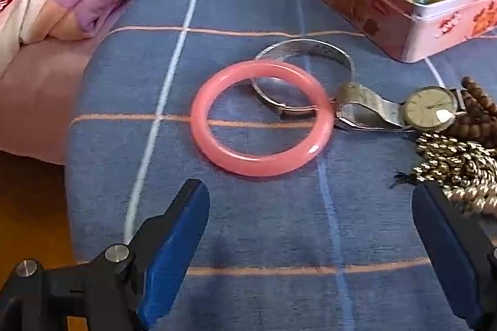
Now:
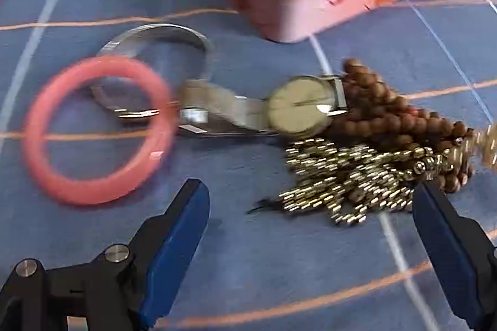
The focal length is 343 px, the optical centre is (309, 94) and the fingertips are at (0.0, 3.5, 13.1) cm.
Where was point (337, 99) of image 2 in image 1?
[459, 104]
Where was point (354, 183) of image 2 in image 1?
[470, 171]
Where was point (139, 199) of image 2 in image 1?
[302, 175]
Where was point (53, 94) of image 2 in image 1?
[215, 87]
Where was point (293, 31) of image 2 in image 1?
[414, 54]
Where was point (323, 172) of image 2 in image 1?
[447, 161]
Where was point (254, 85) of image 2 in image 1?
[390, 93]
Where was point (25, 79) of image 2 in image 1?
[176, 73]
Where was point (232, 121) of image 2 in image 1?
[382, 117]
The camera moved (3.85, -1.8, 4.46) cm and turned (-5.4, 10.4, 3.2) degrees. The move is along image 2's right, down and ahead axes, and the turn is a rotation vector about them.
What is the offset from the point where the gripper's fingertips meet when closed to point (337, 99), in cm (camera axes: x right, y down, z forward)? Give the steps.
In image 1: (459, 104)
Lens distortion: too large to triangulate
Depth ≈ 15.0 cm
Right of the camera = (x - centre x) × depth / focal length = (337 - 309) × 15.0 / 343 = 1.2 cm
Down from the camera = (y - centre y) × depth / focal length = (99 - 94) × 15.0 / 343 = 0.2 cm
Offset = (right, down, depth) - fingertips = (1.2, 0.2, 15.0) - (0.0, 3.5, 13.1) = (1.2, -3.3, 1.9) cm
Would closing now pinch that exact spot? no
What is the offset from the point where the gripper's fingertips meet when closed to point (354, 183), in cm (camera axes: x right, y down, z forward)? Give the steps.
In image 1: (470, 171)
Lens distortion: too large to triangulate
Depth ≈ 13.8 cm
Right of the camera = (x - centre x) × depth / focal length = (354 - 309) × 13.8 / 343 = 1.8 cm
Down from the camera = (y - centre y) × depth / focal length = (183 - 94) × 13.8 / 343 = 3.6 cm
Offset = (right, down, depth) - fingertips = (1.8, 3.6, 13.8) - (0.0, 3.5, 13.1) = (1.8, 0.1, 0.7) cm
Would closing now pinch that exact spot? maybe
